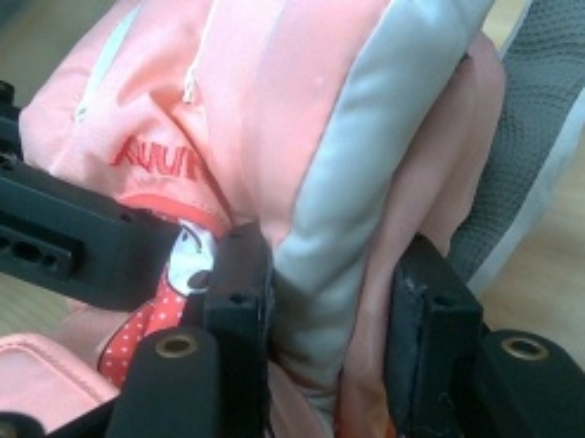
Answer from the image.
How far from the camera would you say the surface at 503,176 is in centimeters?
Answer: 11.6 cm
For the surface at 567,311 and the surface at 145,353, whose distance to the camera is larger?
Answer: the surface at 567,311
Guess how far the surface at 69,138 is from the lens. In centimeters, please.
Answer: 9.7 cm
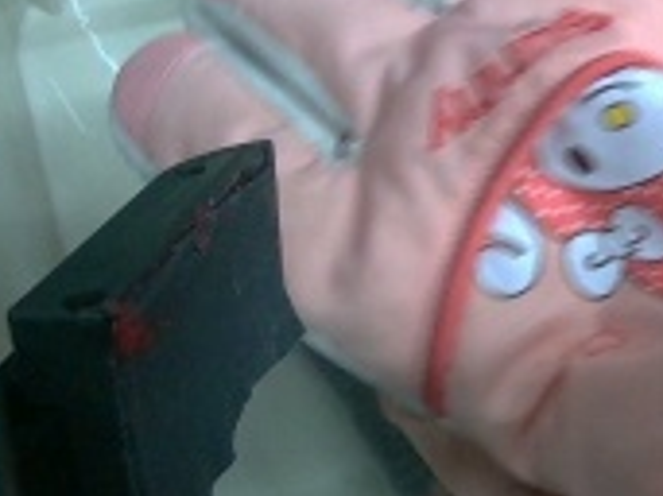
How far from the camera would you say the surface at 618,288 is in centimeters?
Answer: 11.5 cm
For the surface at 122,466 and the surface at 463,393, whose distance to the camera is larger?
Answer: the surface at 463,393
Guess how far the surface at 614,222 is from the lens. In centimeters, please.
Answer: 11.4 cm
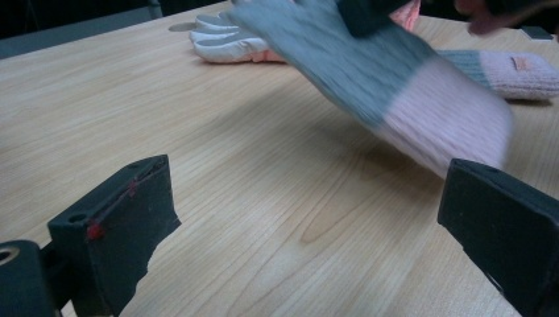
How far from the camera would you say the surface at 114,186 is in centimeters?
Answer: 7.2 cm
For the surface at 467,190 and the surface at 132,300, whose distance to the camera is larger?
Answer: the surface at 132,300
Guess how far the surface at 226,62 is from the lens. In centimeters, please.
Answer: 32.5 cm
